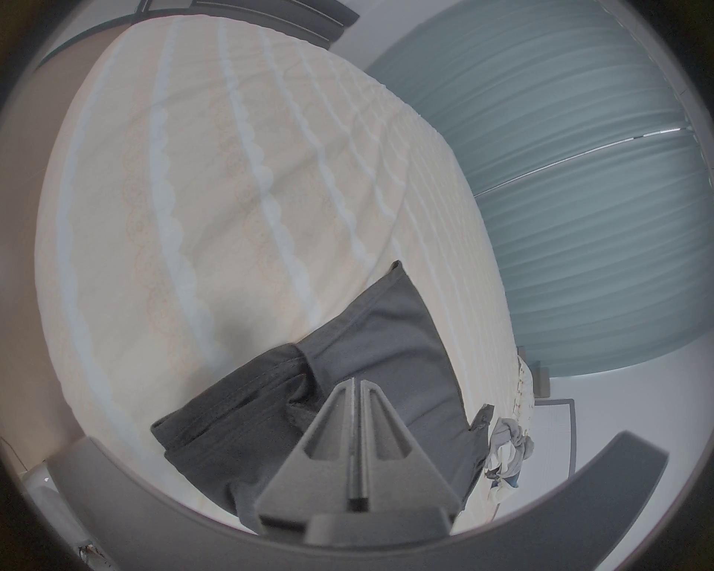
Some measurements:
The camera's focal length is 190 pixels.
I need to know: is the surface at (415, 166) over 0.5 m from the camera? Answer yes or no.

No.

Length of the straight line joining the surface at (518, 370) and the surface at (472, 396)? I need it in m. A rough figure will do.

It comes to 1.16 m.

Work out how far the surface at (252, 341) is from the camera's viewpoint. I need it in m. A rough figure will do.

It's roughly 0.12 m from the lens.

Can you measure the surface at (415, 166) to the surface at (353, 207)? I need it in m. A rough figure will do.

About 0.29 m.

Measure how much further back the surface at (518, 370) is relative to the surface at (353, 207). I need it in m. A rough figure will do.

0.83 m.

